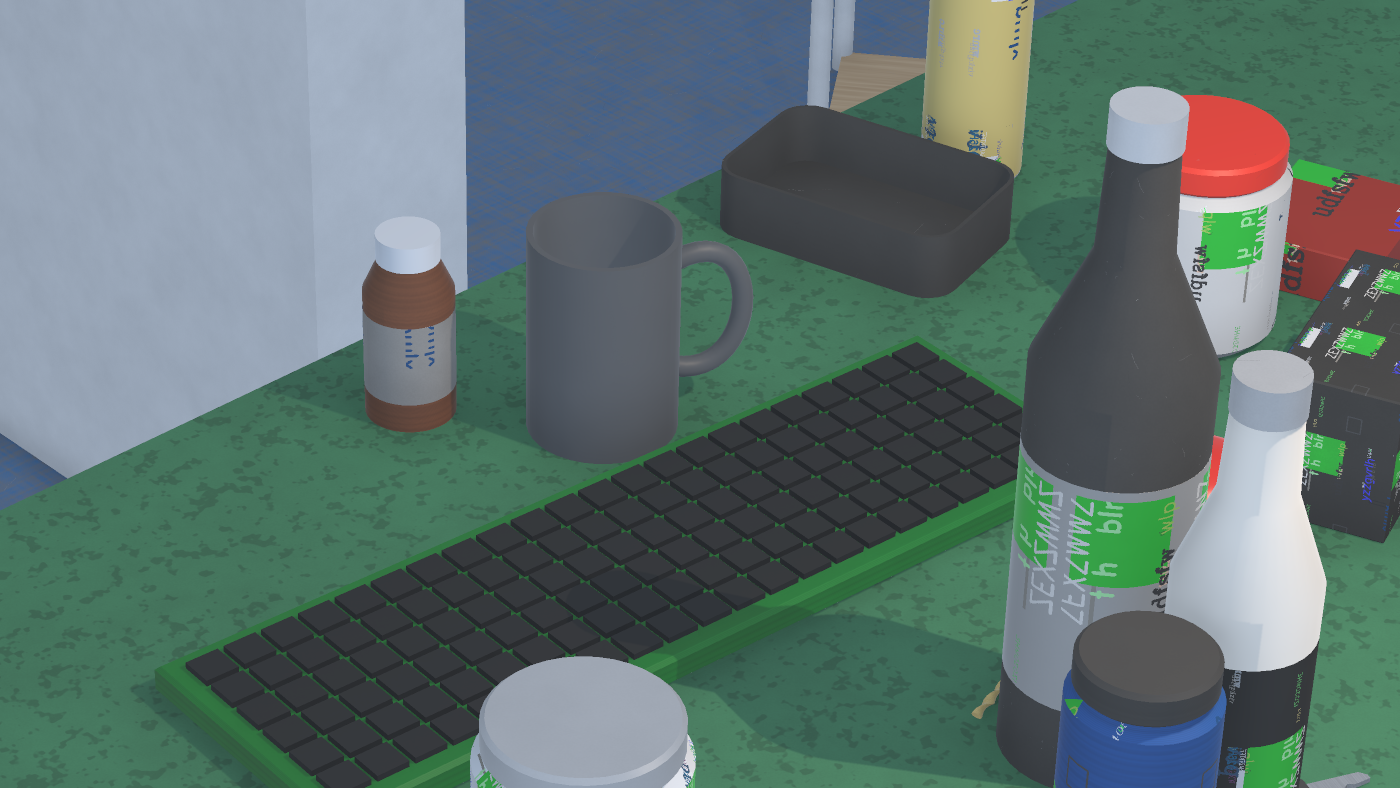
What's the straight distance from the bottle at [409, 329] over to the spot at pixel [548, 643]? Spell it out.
twenty centimetres
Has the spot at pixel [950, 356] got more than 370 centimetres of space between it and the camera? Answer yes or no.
no
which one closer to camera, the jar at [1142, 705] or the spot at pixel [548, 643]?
the jar at [1142, 705]
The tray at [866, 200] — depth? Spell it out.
one hundred ninety-eight centimetres
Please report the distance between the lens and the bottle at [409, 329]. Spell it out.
one hundred seventy-six centimetres
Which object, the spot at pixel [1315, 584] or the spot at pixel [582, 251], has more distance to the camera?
the spot at pixel [582, 251]
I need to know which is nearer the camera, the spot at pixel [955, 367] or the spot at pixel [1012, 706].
the spot at pixel [1012, 706]
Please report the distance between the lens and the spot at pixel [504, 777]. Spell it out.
one hundred forty-two centimetres
